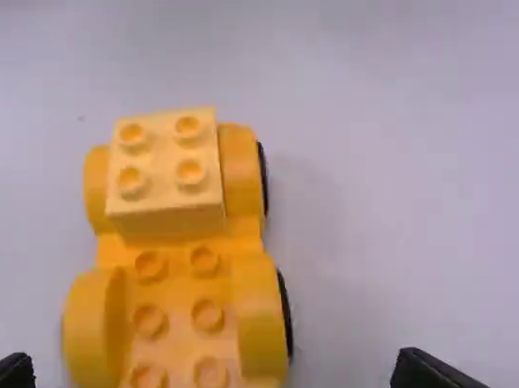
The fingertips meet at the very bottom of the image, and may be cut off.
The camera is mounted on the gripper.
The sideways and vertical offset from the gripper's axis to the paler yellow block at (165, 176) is 1.4 cm to the left and 4.1 cm up.
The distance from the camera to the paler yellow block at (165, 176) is 10.5 cm.
